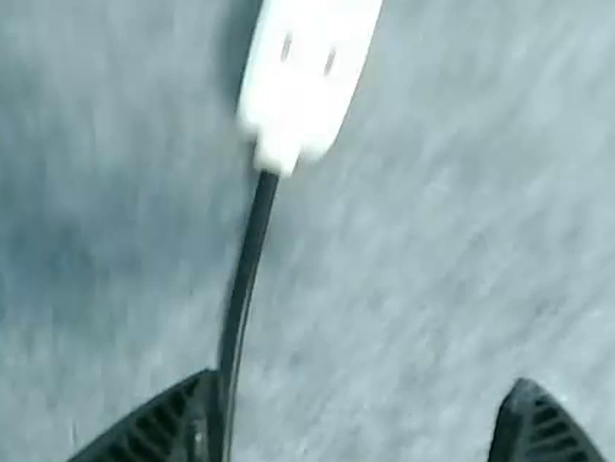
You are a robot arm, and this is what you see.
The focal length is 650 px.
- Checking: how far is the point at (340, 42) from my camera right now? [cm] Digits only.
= 17
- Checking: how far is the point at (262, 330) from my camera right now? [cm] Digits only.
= 18
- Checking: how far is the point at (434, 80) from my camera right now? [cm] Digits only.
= 20
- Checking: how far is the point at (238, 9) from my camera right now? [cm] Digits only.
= 19
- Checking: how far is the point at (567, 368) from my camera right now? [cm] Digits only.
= 20
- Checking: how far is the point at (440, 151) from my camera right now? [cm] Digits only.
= 20
